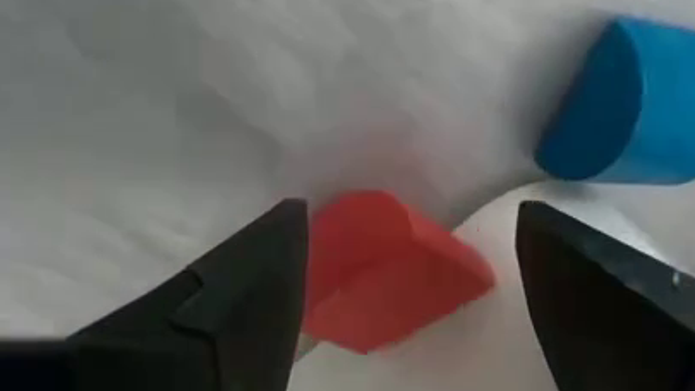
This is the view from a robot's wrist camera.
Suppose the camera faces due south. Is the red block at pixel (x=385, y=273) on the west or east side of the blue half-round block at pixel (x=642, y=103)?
east

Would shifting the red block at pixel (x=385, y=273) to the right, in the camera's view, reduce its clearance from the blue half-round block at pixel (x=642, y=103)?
yes

